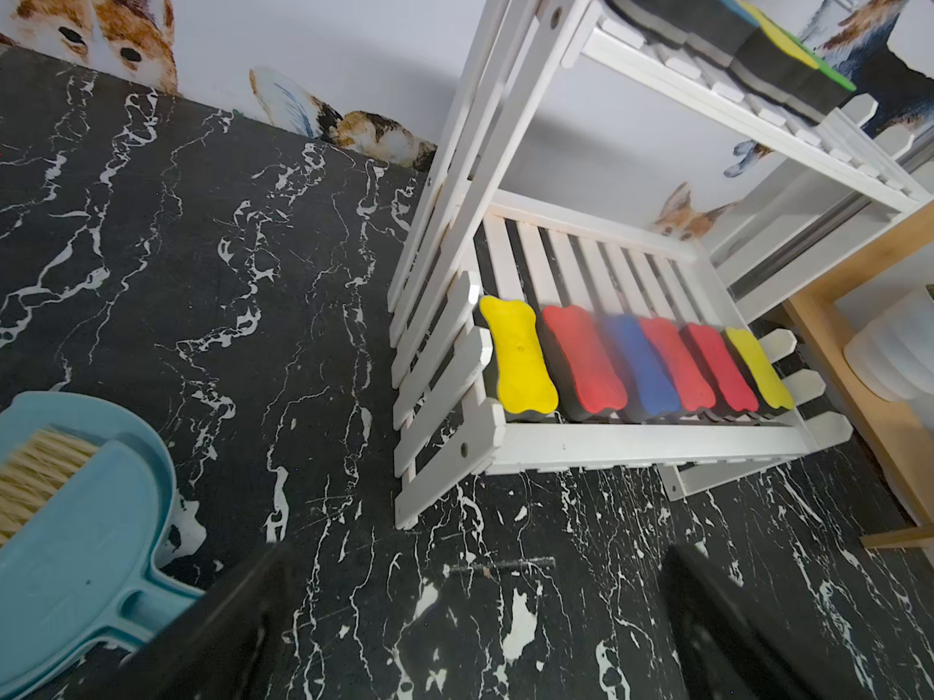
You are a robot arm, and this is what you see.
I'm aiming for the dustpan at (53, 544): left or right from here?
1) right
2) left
2)
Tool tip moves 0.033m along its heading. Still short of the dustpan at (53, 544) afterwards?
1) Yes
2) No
1)
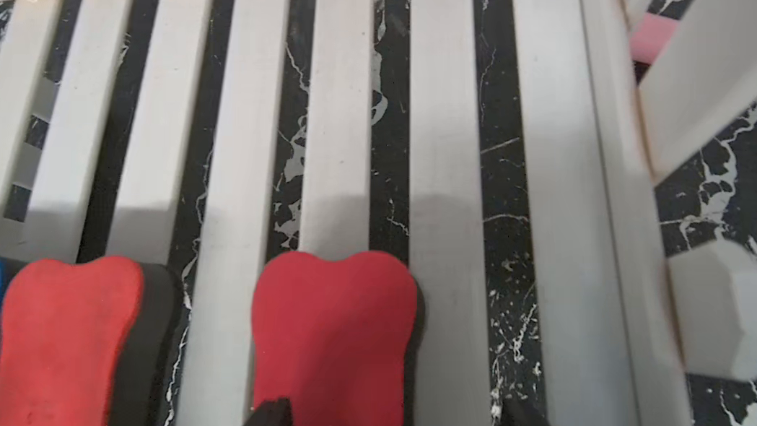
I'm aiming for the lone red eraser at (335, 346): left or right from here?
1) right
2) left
2)
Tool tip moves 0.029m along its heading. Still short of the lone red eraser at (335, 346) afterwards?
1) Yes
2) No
2)
